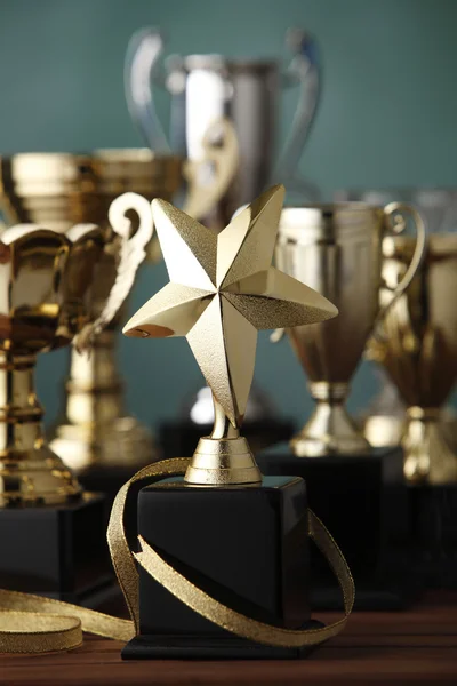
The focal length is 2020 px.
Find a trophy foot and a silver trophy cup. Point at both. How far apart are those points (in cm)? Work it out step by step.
Trophy foot: pixel (105, 445), depth: about 101.2 cm
Silver trophy cup: pixel (224, 118), depth: about 115.1 cm
Difference across the image: about 18.9 cm
Depth difference = 115.1 - 101.2 = 13.9 cm
Distance = sqrt(difference across the image^2 + depth difference^2) = sqrt(18.9^2 + 13.9^2) = 23.5 cm
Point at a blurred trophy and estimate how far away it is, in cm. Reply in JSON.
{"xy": [328, 371], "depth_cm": 89.2}
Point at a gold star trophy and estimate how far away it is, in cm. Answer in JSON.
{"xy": [222, 468], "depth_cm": 78.9}
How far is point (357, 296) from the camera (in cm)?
88.1
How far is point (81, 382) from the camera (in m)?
1.039
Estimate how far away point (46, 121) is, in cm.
132.8
